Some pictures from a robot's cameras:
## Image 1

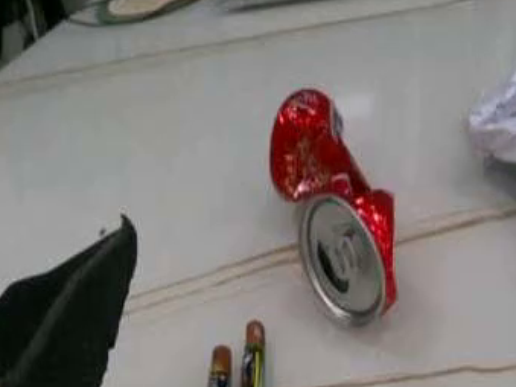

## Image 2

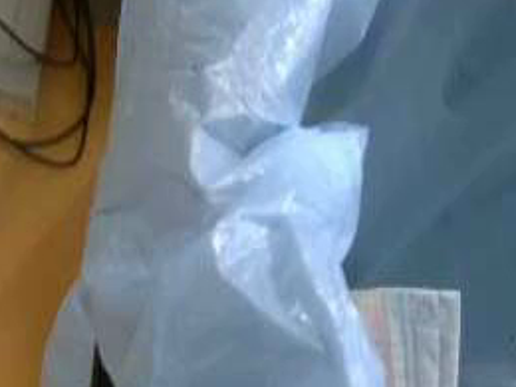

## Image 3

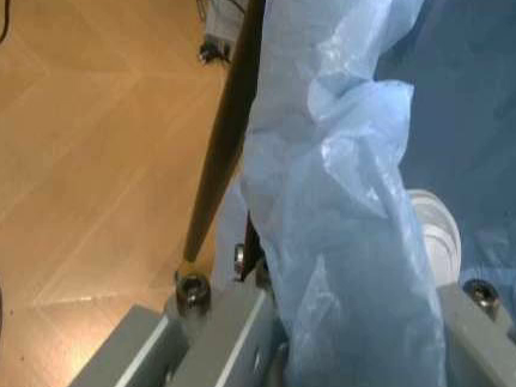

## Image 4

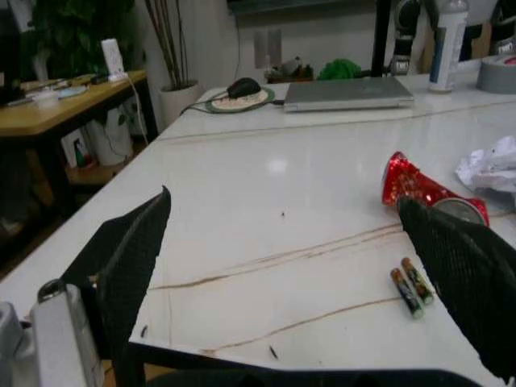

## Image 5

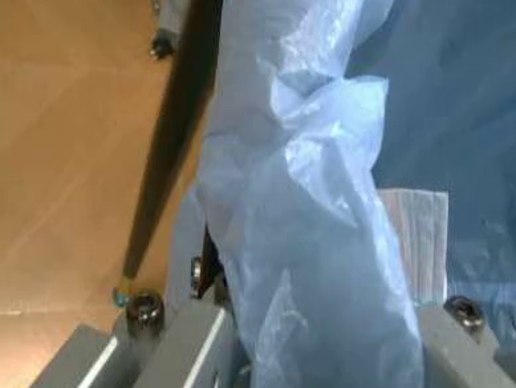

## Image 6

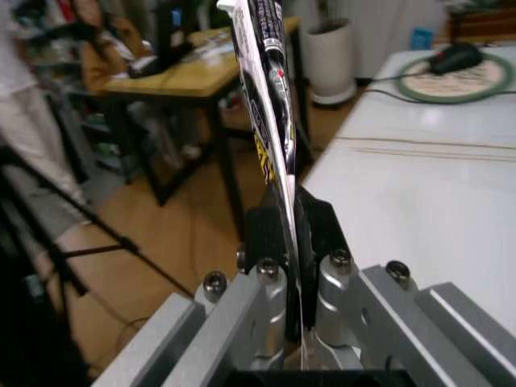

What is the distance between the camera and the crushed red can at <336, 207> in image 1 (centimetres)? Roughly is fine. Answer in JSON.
{"value_cm": 23}
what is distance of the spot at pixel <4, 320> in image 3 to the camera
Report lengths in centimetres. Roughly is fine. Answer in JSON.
{"value_cm": 73}
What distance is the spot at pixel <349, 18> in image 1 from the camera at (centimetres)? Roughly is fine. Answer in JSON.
{"value_cm": 53}
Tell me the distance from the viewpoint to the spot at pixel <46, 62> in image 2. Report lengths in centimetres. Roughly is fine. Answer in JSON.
{"value_cm": 103}
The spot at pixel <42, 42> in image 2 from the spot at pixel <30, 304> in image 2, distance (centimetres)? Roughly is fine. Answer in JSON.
{"value_cm": 32}
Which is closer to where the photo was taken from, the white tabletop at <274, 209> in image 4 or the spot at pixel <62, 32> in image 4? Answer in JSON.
{"value": "white tabletop at <274, 209> in image 4"}
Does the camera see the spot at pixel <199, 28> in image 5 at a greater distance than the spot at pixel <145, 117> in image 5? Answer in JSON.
{"value": false}
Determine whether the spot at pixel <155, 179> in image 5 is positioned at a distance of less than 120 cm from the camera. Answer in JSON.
{"value": true}
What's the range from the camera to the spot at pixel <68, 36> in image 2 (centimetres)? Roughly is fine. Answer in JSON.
{"value_cm": 107}
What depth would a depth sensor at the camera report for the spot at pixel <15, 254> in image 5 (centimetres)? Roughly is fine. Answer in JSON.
{"value_cm": 75}
